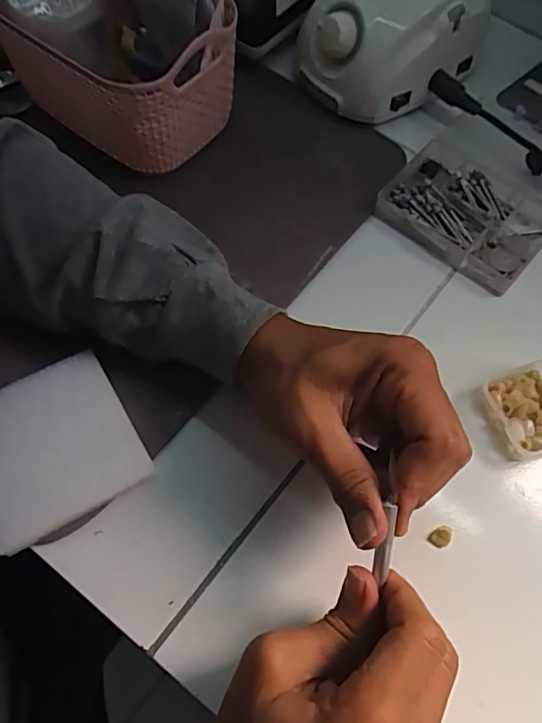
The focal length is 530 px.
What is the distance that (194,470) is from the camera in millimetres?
329

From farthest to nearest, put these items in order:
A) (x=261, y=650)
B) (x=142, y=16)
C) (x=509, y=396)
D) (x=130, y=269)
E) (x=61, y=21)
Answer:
1. (x=142, y=16)
2. (x=61, y=21)
3. (x=509, y=396)
4. (x=130, y=269)
5. (x=261, y=650)

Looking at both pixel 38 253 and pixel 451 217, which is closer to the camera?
pixel 38 253

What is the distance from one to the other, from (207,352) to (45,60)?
0.750 feet

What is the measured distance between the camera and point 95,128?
0.403 m

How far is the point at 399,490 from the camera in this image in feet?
0.799

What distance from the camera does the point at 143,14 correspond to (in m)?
0.447

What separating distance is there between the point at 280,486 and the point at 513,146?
1.052ft

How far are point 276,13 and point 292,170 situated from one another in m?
0.132

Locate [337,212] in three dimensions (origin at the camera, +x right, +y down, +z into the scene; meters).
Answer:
(0.050, -0.109, 0.412)

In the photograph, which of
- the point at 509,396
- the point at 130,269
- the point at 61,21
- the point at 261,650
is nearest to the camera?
the point at 261,650

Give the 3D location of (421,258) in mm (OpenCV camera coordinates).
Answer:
(111, -74, 403)

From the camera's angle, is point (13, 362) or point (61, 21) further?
point (61, 21)

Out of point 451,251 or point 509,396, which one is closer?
point 509,396

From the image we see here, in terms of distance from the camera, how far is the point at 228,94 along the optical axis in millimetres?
421

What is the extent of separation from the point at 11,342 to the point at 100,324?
83 millimetres

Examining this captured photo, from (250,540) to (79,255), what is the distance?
0.192 meters

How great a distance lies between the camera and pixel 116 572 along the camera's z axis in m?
0.300

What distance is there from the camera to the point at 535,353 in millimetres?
348

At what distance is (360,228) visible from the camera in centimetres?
41.0

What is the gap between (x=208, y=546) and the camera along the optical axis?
308 mm

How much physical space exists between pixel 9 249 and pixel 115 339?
0.076 metres

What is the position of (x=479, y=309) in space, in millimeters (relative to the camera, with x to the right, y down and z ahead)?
(149, -35, 387)
